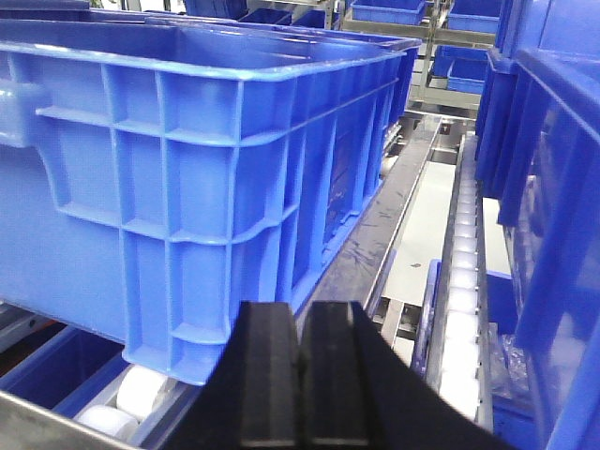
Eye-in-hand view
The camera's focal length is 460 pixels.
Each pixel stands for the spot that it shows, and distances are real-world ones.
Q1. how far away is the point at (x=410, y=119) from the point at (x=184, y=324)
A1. 87.0 centimeters

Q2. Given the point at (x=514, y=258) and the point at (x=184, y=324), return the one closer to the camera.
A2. The point at (x=184, y=324)

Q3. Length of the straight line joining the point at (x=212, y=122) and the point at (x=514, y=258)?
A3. 31.7 centimeters

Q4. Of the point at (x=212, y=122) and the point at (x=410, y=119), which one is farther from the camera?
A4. The point at (x=410, y=119)

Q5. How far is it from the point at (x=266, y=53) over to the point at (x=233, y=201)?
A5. 44.8 centimeters

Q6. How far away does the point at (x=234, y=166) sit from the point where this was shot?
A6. 20.5 centimeters

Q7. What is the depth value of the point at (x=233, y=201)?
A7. 21.4 centimeters

